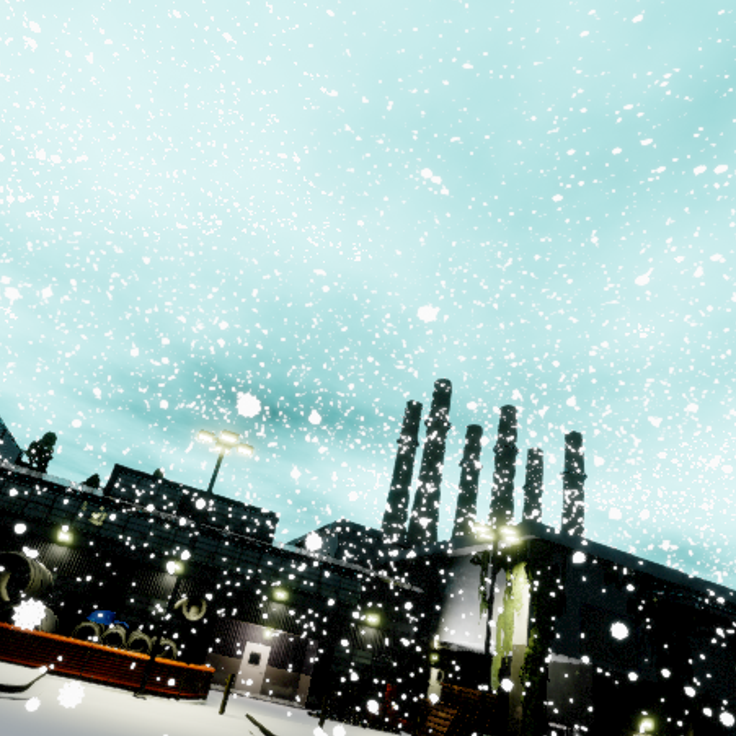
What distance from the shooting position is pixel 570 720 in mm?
25469

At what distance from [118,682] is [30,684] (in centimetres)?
398

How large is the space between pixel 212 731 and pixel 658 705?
22.8 m

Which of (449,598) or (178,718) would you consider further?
(449,598)

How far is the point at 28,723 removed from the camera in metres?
10.7

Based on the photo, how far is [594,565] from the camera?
91.8 ft

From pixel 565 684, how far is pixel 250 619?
17.0 meters

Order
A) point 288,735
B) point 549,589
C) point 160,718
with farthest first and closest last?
1. point 549,589
2. point 288,735
3. point 160,718

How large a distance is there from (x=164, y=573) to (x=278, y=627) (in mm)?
7090

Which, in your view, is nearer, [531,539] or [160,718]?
[160,718]

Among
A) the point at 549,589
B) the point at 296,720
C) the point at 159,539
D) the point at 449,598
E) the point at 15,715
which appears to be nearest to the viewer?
the point at 15,715

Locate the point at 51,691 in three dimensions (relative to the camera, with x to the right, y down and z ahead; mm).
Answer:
(-9742, 9964, 14985)

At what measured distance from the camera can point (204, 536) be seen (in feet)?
95.4

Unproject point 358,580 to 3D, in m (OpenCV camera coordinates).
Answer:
(-0.69, 13.26, 31.59)

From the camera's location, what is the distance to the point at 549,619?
24845 mm

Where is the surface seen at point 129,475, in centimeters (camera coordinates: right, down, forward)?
(-1499, 686, 3161)

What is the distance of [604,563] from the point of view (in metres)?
27.7

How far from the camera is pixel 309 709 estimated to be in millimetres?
27545

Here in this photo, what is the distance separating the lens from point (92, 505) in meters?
27.5

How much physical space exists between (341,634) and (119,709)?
55.2ft

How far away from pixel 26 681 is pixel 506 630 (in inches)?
826

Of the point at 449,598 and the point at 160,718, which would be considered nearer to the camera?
the point at 160,718

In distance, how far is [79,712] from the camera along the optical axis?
1314 centimetres
